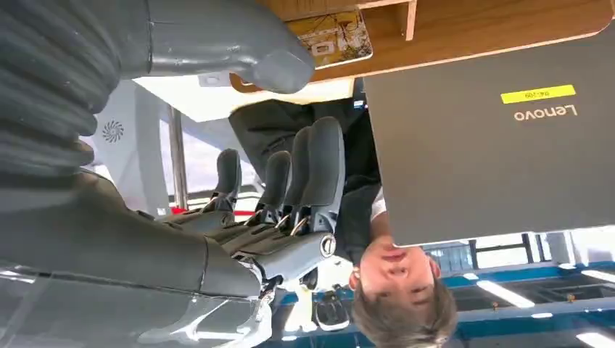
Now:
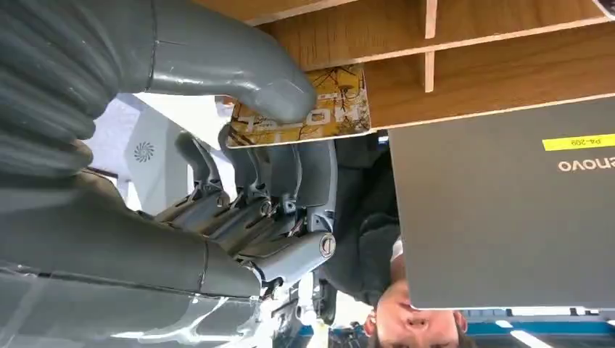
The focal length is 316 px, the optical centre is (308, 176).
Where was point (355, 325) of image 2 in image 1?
[337, 288]
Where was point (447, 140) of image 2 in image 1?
[418, 98]
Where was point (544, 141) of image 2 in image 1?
[502, 95]
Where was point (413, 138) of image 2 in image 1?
[388, 98]
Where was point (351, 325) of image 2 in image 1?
[333, 288]
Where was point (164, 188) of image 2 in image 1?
[139, 171]
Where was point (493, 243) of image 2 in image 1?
[460, 186]
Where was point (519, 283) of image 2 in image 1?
[482, 217]
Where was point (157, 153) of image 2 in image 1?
[127, 132]
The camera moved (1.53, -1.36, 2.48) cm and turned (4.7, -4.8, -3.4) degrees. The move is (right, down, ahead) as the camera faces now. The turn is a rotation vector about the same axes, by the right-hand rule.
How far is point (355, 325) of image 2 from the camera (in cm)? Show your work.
Match in image 1: (337, 288)
Lens distortion: small
With the camera's turn undone = (337, 288) rotated by (-4.7, 4.8, 3.4) degrees = (358, 322)
Parallax in x = 358 - 355 = 3 px, too small to triangulate
Depth by eye ~ 181.1 cm
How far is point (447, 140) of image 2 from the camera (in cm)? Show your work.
Match in image 1: (418, 98)
Lens distortion: small
With the camera's turn undone = (418, 98) rotated by (-4.7, 4.8, 3.4) degrees = (450, 130)
Parallax in y = 130 - 140 = -10 px
Pixels from centre = 130 - 176 = -46 px
Depth = (focal length * move down - pixels from centre * move ahead) / parallax = (316 * (-1.36) - (-46) * 2.48) / (-10) = (-429.76 - (-114.08)) / (-10) = -315.68 / (-10) = 31.6 cm
